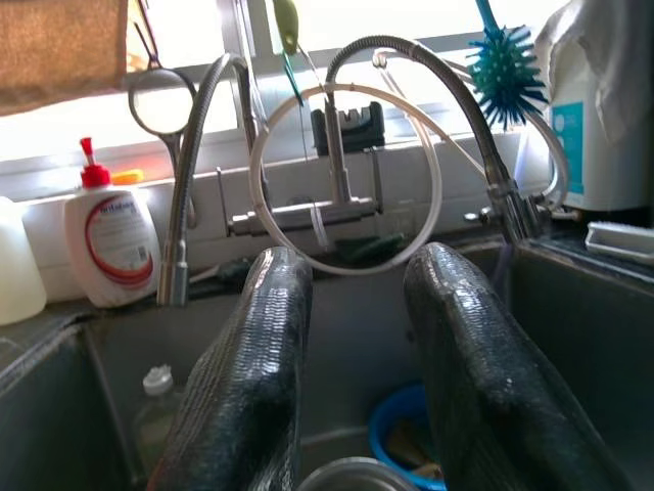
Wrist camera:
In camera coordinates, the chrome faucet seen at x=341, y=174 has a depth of 48.5 cm.
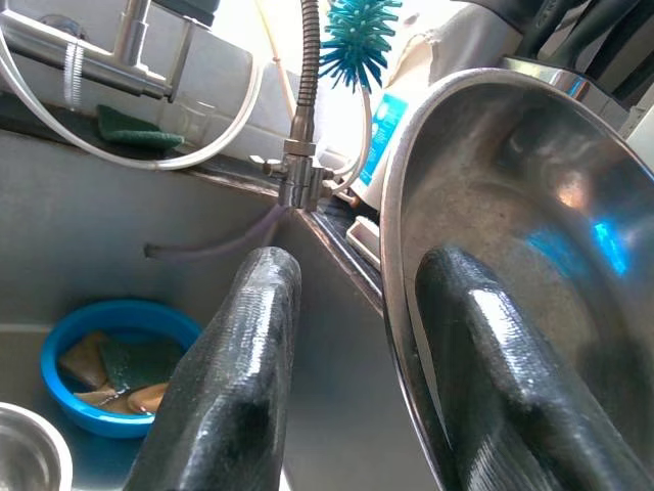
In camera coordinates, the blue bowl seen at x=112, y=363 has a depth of 42.1 cm.
